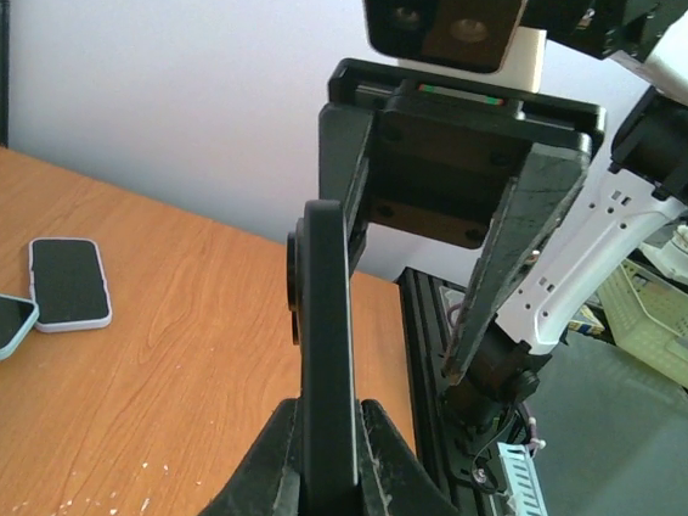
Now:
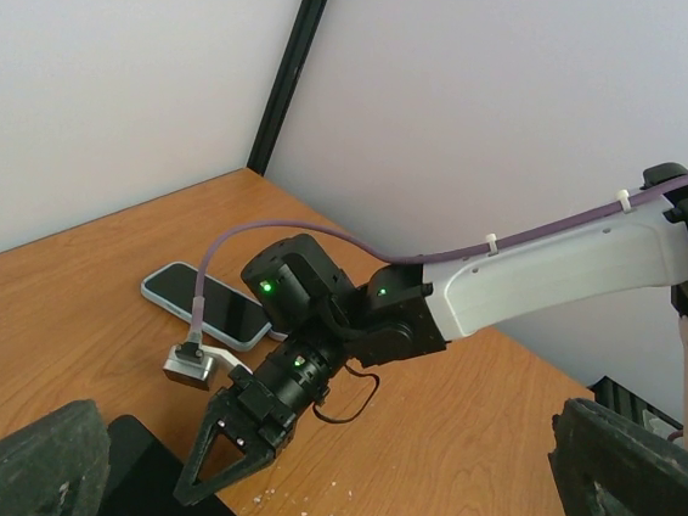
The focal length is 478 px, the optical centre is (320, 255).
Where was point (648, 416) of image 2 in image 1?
[444, 291]
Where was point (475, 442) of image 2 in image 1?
[294, 367]
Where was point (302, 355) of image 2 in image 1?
moved
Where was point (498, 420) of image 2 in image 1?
hidden
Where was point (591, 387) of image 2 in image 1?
[396, 281]
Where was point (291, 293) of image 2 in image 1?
moved
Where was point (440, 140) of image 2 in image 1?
[196, 68]
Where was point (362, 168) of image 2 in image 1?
[122, 114]
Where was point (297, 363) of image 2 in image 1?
moved
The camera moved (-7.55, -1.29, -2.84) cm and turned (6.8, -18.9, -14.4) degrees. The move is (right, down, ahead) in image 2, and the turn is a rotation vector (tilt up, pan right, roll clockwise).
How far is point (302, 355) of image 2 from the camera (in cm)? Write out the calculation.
Same point in image 1: it moved, so can't triangulate
Depth by eye: about 40.3 cm
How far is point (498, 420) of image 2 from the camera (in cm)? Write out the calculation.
Same point in image 1: hidden, so can't triangulate
Depth by eye: about 60.9 cm
